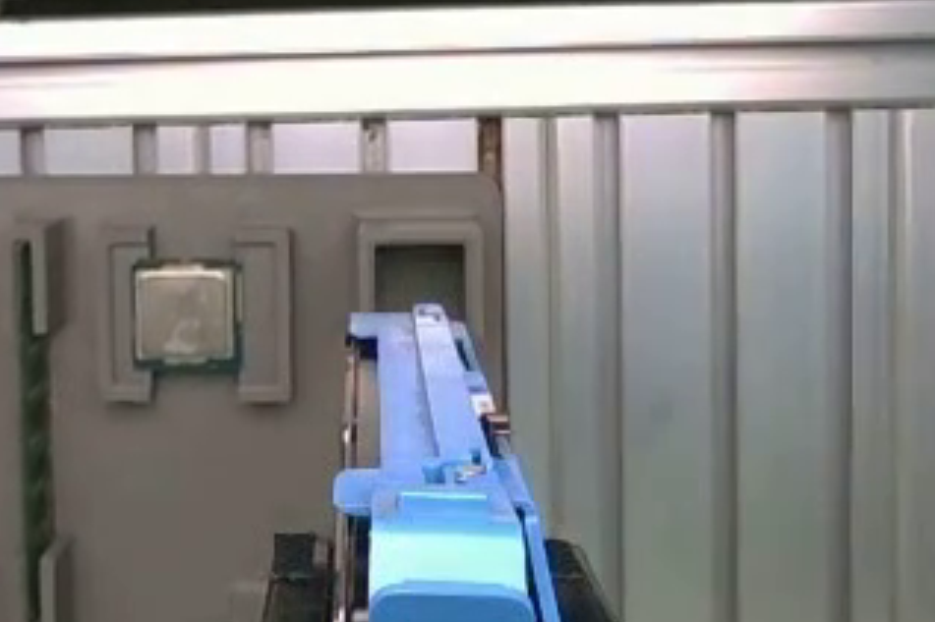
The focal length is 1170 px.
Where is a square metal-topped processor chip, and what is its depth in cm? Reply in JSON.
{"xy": [187, 311], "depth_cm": 38.8}
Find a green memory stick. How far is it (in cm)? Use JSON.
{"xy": [39, 434], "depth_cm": 39.6}
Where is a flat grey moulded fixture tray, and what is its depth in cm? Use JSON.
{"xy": [193, 508], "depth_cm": 40.2}
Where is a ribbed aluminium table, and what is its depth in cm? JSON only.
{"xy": [845, 390], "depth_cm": 40.3}
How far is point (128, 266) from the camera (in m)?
0.391
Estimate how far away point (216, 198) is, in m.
0.396
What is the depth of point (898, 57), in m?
0.397
